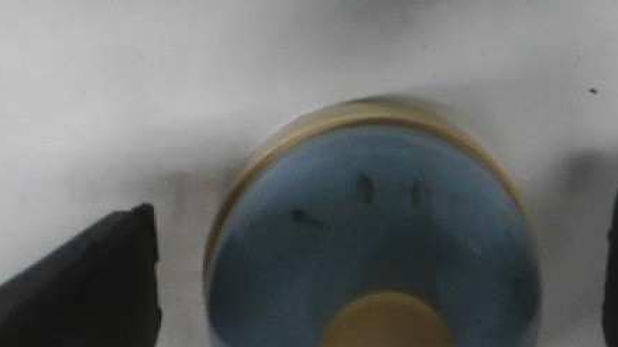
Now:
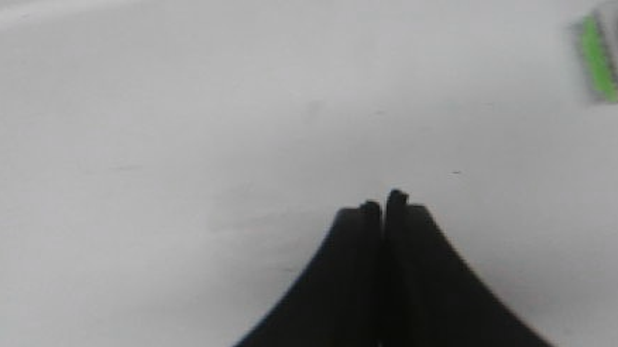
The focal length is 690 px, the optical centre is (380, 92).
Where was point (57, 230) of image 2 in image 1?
out of view
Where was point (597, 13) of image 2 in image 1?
out of view
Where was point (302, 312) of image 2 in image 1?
on the gripper
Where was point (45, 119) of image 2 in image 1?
out of view
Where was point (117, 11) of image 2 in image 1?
out of view
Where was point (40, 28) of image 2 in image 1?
out of view
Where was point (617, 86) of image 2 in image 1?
out of view
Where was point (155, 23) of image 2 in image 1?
out of view
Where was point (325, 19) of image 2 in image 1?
out of view
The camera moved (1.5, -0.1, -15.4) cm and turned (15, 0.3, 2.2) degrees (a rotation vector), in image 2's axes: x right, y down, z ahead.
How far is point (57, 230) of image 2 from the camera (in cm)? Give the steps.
Same point in image 1: out of view, so can't triangulate
Estimated depth ≈ 27.9 cm
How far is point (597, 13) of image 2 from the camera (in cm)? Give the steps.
Same point in image 1: out of view, so can't triangulate
Estimated depth ≈ 26.4 cm
